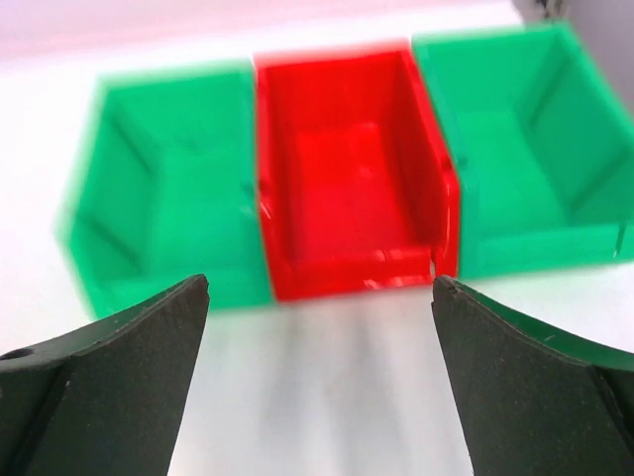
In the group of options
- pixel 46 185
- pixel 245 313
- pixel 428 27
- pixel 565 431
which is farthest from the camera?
pixel 428 27

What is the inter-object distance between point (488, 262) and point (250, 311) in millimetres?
172

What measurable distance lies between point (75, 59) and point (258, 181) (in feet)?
1.271

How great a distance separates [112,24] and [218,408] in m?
0.460

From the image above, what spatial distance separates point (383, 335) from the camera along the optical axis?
0.893 feet

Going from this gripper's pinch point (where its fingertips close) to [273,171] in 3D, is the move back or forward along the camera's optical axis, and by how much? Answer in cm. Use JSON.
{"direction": "forward", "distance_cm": 11.2}

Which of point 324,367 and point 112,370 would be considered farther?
point 324,367

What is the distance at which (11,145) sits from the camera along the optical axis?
39.8 centimetres

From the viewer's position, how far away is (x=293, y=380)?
0.858ft

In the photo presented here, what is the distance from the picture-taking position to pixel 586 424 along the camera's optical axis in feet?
0.206

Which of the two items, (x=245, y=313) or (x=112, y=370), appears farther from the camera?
(x=245, y=313)

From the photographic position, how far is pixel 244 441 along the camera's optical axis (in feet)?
0.805

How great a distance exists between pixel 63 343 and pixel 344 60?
10.99 inches

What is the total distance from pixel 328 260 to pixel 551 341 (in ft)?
0.573

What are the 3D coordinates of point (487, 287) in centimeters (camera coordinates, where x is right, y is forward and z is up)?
(12.2, 28.4, -3.4)

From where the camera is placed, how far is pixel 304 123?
0.345m

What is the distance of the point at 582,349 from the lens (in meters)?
0.078

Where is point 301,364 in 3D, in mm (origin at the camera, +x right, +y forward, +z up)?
(-14, 267, -85)

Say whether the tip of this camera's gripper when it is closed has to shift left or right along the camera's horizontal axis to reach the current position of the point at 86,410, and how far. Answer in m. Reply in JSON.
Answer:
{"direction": "left", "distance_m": 0.044}

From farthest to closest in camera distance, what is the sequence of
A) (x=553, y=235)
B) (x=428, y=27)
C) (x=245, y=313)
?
(x=428, y=27) → (x=245, y=313) → (x=553, y=235)

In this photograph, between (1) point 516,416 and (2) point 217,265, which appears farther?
(2) point 217,265

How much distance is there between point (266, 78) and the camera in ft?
0.973

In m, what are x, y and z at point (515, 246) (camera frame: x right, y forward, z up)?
(0.127, 0.253, -0.004)

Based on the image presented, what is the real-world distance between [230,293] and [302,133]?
0.553ft

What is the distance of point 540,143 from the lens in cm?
32.5

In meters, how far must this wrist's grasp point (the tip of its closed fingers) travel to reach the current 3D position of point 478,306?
0.062

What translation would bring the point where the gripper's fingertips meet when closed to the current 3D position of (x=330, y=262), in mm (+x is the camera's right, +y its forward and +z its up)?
(7, 101, 3)
